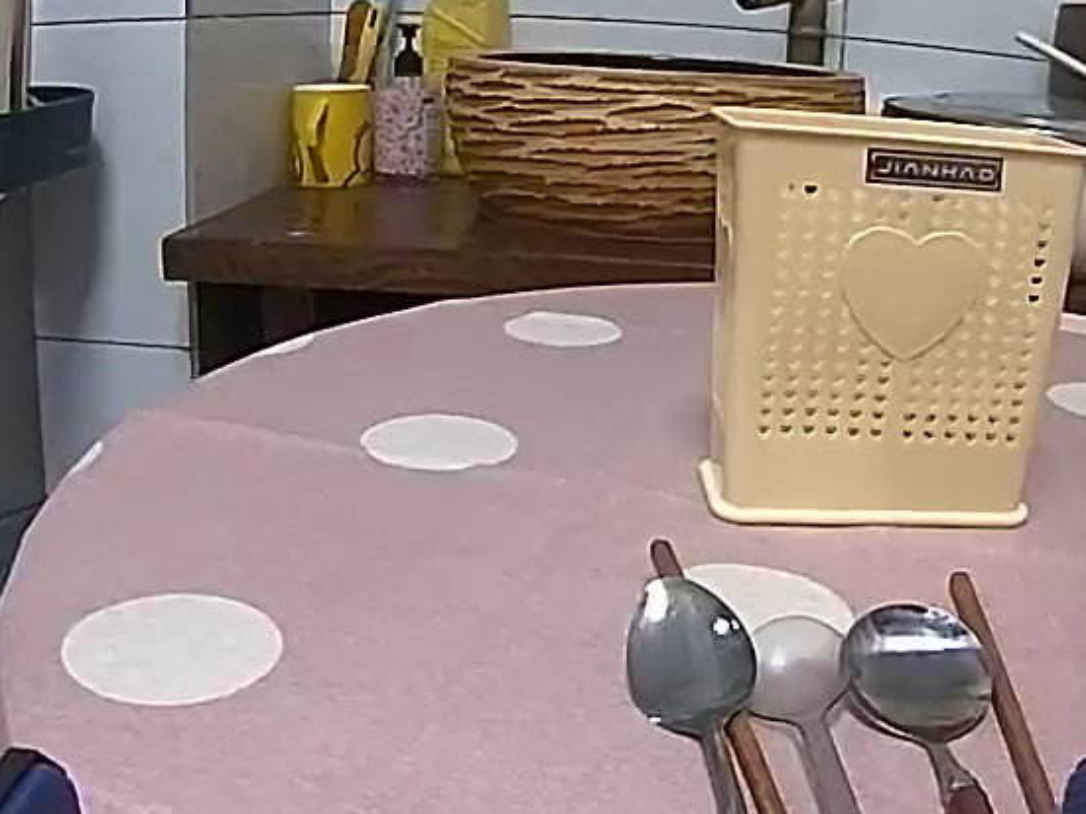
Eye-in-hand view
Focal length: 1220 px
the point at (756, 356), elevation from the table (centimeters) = 6.7
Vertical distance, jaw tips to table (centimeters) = 11.7
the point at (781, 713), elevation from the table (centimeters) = 0.0
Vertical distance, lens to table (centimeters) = 19.2
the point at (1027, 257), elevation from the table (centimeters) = 11.1
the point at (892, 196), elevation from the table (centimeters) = 13.1
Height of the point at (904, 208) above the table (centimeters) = 12.6
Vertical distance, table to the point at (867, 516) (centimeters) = 0.0
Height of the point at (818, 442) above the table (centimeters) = 3.3
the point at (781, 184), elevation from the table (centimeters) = 13.3
